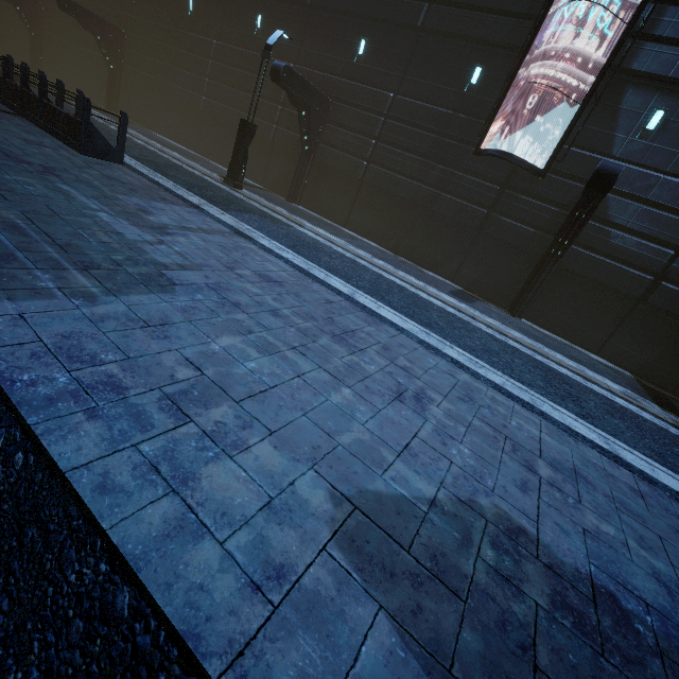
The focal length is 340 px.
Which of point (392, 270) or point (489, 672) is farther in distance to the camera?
point (392, 270)

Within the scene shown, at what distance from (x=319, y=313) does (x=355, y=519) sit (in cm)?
349

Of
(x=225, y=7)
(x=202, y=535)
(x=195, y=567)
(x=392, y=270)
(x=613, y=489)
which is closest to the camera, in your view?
(x=195, y=567)

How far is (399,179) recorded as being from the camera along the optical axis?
15.1m

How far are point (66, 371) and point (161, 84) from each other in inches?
1070

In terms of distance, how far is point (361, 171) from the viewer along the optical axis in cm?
1591

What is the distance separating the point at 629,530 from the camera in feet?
11.2

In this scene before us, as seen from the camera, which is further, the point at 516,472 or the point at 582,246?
the point at 582,246

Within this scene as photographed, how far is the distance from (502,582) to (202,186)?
41.8 ft

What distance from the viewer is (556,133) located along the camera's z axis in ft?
39.9

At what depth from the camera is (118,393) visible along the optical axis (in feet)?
7.91

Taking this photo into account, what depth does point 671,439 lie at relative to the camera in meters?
6.79

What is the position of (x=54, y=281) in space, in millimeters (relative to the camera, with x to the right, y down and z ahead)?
(-2766, -561, 3297)

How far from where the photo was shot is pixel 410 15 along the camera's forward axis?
13773 mm

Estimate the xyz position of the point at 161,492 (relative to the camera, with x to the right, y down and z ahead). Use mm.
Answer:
(-1003, 865, 1916)

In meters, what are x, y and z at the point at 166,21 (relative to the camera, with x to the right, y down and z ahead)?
(-10.71, -19.61, 20.95)

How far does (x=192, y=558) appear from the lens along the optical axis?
1690mm

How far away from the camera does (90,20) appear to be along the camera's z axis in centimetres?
2103

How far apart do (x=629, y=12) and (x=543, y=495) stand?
1551cm

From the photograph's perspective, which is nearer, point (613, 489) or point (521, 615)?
point (521, 615)

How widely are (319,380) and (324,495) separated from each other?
1.43 metres

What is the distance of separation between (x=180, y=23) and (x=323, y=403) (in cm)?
2762

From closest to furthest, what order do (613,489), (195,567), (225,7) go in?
(195,567), (613,489), (225,7)
